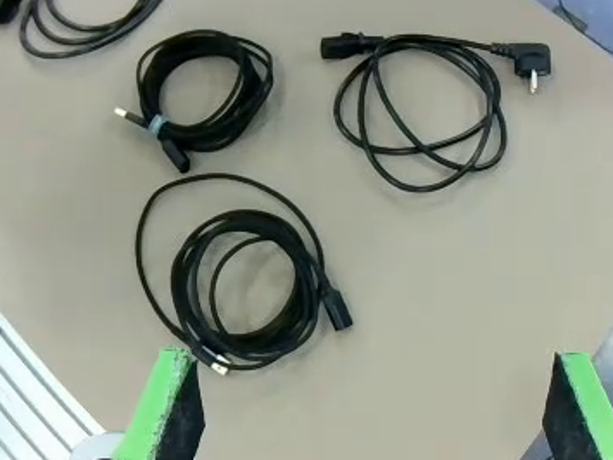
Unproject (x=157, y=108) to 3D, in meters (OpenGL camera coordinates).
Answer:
(-0.140, 0.112, -0.568)

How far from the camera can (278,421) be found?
0.490 meters

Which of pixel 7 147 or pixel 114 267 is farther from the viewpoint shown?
pixel 7 147

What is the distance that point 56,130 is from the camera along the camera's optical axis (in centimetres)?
57.2

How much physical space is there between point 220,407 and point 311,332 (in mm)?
97

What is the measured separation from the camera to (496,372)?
49.9cm

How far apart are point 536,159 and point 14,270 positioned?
0.492 metres

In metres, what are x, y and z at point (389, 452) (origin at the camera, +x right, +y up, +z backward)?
(0.064, -0.179, -0.481)

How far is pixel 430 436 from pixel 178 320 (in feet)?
0.747

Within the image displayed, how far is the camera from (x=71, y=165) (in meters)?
0.560

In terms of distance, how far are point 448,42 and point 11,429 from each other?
622 millimetres

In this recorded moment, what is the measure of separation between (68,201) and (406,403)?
34.7 cm

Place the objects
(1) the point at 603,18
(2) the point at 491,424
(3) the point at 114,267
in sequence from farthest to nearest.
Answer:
(1) the point at 603,18 > (3) the point at 114,267 > (2) the point at 491,424

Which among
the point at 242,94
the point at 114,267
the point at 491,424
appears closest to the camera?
the point at 491,424

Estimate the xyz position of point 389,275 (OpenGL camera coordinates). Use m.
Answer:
(0.070, -0.039, -0.526)

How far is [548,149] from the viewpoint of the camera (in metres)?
0.561

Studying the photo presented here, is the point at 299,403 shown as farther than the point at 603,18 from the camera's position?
No

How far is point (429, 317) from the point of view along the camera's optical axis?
514 millimetres

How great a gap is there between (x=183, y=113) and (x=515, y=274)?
33.5 centimetres

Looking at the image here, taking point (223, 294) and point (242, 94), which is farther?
point (242, 94)

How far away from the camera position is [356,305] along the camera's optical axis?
0.519 metres

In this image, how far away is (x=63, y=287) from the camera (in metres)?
0.524

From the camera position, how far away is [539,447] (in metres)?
1.322
